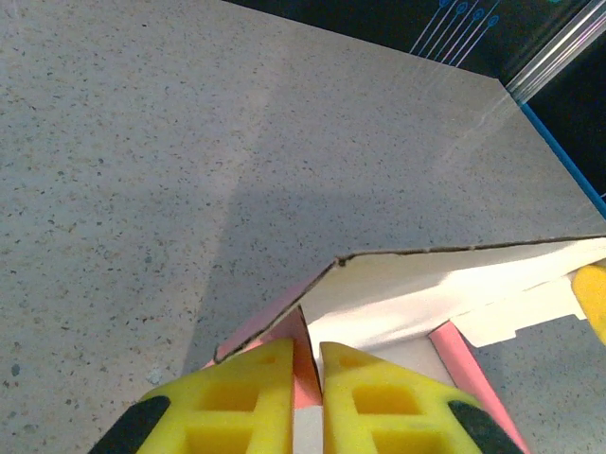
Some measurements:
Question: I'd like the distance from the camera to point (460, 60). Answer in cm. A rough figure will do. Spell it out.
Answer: Sixty-four centimetres.

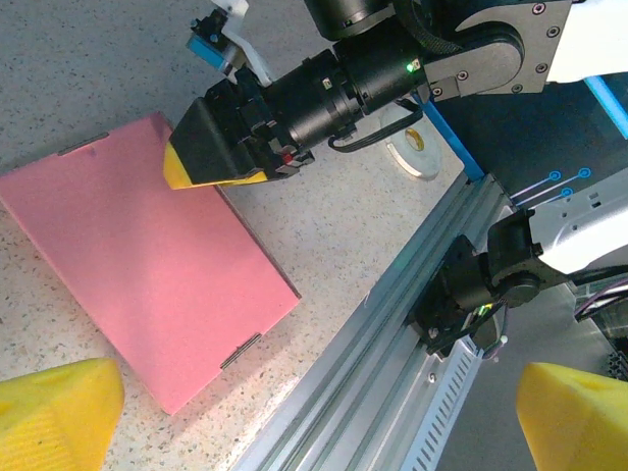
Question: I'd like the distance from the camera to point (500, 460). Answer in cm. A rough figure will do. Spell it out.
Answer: Forty-seven centimetres.

